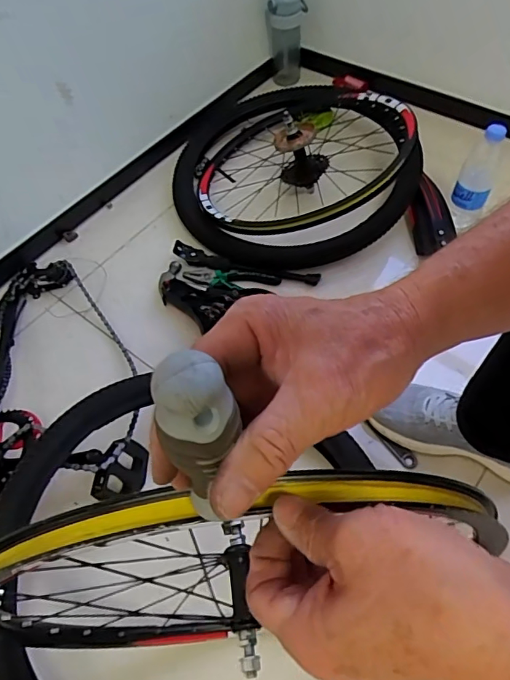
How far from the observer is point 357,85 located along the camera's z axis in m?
1.217

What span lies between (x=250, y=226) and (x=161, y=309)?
0.751 ft

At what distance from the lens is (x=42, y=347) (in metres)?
0.838

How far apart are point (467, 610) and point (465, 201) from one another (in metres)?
0.906

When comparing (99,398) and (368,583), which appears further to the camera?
(99,398)

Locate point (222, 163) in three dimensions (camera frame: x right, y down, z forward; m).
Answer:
(-0.074, -0.402, 1.089)

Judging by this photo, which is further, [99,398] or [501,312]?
[99,398]

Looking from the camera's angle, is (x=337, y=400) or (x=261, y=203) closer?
(x=337, y=400)

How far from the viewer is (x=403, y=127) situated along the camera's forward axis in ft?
3.085

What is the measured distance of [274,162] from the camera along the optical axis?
3.286 ft

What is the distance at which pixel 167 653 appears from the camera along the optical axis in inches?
23.23

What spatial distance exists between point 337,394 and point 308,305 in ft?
0.155

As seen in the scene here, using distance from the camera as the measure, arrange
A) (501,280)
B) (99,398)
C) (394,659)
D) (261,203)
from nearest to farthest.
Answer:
(394,659)
(501,280)
(99,398)
(261,203)

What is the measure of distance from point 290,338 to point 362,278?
30.90 inches

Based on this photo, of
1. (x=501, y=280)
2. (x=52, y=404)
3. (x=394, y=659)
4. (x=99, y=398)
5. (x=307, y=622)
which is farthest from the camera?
(x=52, y=404)

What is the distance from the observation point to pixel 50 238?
0.997 metres

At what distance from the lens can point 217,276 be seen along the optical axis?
91.8 cm

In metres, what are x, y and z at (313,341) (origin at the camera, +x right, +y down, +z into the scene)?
(0.026, 0.001, 0.214)

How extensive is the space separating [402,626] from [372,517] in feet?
0.135

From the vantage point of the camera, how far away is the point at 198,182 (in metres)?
1.052

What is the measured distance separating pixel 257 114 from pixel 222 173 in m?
0.198

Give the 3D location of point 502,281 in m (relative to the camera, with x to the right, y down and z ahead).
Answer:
(0.121, -0.029, 0.233)

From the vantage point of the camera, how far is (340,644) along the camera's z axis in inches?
7.27
